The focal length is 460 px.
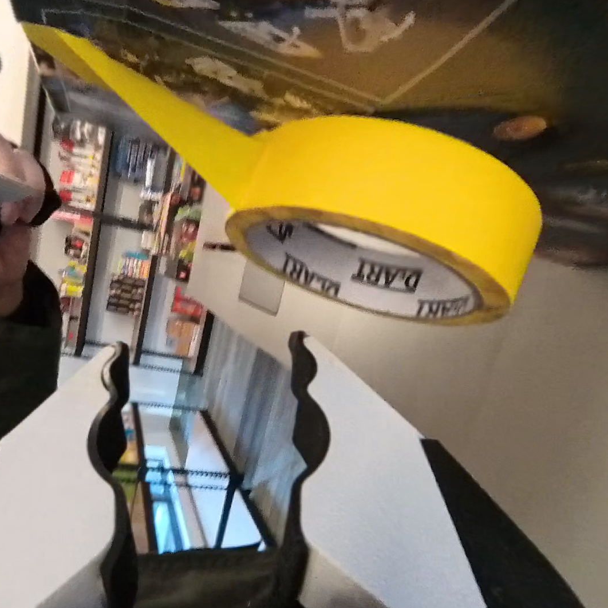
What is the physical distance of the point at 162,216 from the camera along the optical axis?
214.2cm

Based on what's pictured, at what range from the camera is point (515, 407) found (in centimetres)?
28.8

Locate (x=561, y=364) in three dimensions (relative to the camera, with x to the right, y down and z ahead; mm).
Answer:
(130, 37, 273)

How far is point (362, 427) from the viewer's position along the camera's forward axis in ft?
0.320

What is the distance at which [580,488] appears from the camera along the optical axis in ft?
0.800

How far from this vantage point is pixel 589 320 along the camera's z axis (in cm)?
26.8

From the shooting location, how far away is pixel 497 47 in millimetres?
106

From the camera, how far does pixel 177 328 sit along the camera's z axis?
4178 millimetres

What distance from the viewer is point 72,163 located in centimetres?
375.5

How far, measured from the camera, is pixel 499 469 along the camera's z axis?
0.931 ft
